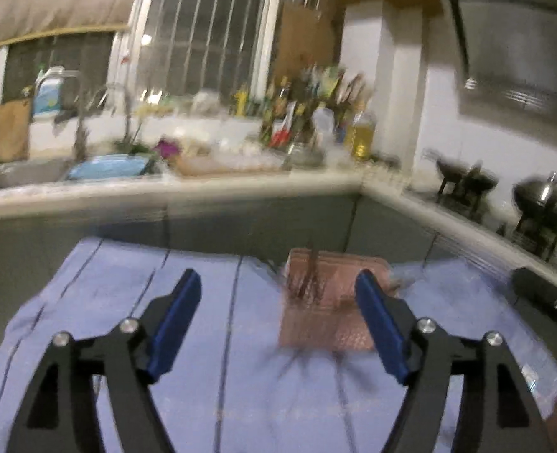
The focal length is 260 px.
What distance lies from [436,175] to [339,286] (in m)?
1.146

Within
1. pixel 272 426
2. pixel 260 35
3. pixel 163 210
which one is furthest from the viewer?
pixel 260 35

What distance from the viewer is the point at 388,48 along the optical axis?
1.089m

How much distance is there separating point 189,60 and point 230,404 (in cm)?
143.2

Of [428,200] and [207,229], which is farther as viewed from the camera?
[428,200]

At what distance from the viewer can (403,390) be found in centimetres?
29.8

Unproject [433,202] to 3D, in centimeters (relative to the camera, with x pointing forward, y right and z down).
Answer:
(82.7, 57.1, -8.1)

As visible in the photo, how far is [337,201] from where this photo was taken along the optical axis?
971mm

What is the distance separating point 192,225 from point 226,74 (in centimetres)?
100.4

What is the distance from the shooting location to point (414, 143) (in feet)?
4.056

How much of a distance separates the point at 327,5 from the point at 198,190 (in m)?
1.537

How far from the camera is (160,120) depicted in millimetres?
967

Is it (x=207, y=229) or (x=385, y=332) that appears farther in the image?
(x=207, y=229)

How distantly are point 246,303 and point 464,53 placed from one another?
1.285 meters

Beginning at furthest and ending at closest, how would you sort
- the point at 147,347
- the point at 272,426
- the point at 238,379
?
the point at 238,379, the point at 272,426, the point at 147,347

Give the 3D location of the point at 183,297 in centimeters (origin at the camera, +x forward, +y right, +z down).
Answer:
(9.8, -3.9, 2.9)

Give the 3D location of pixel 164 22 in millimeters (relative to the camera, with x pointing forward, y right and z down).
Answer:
(909, -586, -1026)

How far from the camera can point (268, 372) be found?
318mm

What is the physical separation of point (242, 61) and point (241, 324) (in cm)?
140.0

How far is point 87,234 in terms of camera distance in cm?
53.6

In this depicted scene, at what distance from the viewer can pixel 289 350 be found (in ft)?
1.174

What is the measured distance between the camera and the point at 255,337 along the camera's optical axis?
372 mm

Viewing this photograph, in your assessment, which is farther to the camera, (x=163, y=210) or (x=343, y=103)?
(x=343, y=103)
